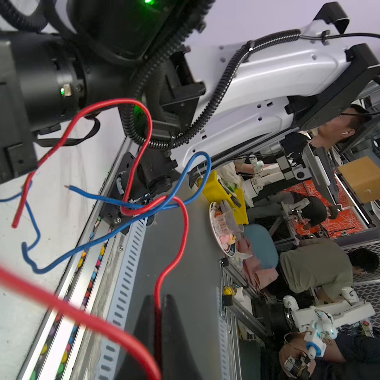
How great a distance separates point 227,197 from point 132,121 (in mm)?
719

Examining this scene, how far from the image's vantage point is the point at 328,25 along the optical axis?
270 mm

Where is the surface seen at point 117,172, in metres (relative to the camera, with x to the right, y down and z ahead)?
(-0.165, -0.037, 0.465)

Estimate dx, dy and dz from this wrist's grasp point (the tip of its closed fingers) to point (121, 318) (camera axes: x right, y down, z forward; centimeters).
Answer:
(-10.0, 15.0, 25.3)

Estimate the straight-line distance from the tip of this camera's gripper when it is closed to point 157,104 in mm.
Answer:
154

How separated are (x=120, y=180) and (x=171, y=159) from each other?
140 millimetres

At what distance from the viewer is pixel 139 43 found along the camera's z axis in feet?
0.456

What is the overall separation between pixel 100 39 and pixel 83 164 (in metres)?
0.303

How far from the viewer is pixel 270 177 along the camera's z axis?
134.9 cm

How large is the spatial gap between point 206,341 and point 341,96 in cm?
53.3

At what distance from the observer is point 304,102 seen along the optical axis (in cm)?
31.1

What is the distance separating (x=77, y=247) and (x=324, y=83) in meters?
0.373

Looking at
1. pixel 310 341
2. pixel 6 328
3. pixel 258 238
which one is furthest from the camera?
pixel 258 238

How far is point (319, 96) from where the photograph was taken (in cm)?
29.5

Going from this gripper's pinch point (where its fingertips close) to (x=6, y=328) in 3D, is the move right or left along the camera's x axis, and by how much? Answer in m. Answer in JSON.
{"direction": "left", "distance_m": 0.187}

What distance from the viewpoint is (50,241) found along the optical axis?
28.4cm

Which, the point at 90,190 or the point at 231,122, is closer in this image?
the point at 231,122

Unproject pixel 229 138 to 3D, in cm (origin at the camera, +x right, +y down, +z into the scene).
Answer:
(6.1, -7.8, 35.5)

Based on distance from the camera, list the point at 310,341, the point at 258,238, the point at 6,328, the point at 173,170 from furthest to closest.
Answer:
the point at 258,238 > the point at 310,341 > the point at 173,170 > the point at 6,328

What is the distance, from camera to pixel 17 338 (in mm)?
216

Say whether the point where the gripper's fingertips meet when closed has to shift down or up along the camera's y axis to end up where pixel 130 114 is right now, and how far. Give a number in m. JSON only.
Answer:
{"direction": "up", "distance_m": 0.111}

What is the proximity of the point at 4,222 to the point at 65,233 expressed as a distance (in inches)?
3.29

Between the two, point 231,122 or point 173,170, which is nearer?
point 231,122

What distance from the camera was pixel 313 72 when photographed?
254 mm

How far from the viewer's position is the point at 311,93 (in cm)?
28.1

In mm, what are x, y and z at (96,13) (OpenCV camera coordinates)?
(-55, -98, 118)

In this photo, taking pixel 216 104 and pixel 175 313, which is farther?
pixel 216 104
